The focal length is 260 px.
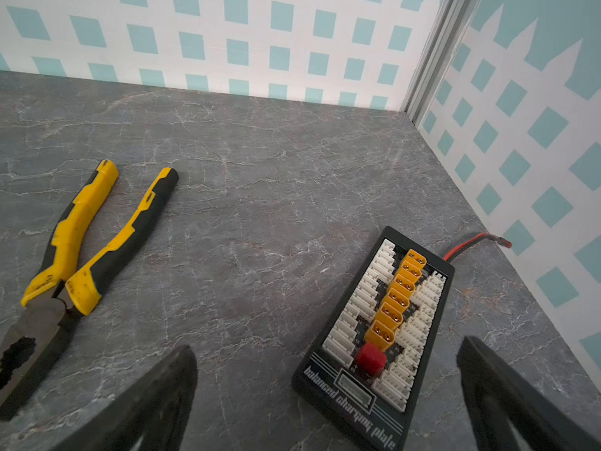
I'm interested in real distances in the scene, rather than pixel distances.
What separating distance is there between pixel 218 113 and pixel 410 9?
0.316 metres

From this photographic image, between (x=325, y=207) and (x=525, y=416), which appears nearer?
(x=525, y=416)

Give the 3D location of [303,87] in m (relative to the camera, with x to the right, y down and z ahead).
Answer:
(0.006, -0.216, 0.433)

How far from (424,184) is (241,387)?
283 mm

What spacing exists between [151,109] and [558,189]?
46.4 cm

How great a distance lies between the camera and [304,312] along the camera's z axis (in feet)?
0.646

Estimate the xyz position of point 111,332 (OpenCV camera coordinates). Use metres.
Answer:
(-0.116, 0.062, 0.175)

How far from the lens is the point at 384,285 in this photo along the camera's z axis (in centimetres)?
20.4

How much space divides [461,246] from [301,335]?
0.179 meters

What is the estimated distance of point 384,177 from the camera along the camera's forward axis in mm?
314

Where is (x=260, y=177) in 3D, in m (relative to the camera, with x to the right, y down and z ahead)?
(-0.042, -0.049, 0.284)

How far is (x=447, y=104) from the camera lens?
0.395m

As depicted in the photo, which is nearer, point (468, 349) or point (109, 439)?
point (109, 439)

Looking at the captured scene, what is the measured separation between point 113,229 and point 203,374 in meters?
0.132

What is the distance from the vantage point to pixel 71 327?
0.170 meters

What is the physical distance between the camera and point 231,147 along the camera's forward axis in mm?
309

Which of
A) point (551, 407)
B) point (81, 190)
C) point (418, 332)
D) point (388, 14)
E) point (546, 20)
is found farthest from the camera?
point (388, 14)

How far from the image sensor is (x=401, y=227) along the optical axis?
0.264m

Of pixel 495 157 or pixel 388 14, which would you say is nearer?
pixel 495 157

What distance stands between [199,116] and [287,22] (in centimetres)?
18.1

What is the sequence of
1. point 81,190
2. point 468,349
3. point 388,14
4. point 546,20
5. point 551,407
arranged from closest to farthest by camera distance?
point 551,407 → point 468,349 → point 81,190 → point 546,20 → point 388,14

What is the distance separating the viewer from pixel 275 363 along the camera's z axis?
174mm

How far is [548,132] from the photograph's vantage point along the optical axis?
252 millimetres
